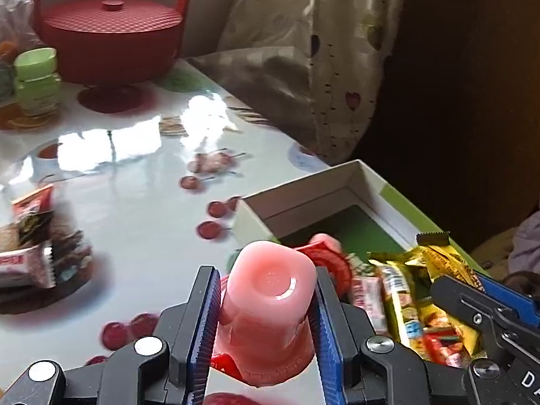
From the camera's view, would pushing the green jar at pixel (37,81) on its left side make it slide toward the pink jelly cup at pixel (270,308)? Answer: yes
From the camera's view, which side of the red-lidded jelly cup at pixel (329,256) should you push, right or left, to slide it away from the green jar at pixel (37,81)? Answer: left
